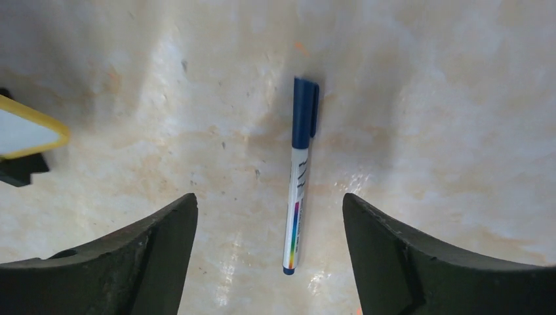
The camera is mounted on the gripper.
The estimated width of the blue cap at pixel <305, 88> is 14 mm.
From the viewpoint of this photo, the blue cap at pixel <305, 88> is 162 mm away.
End to end, the blue cap at pixel <305, 88> spans about 41 mm.
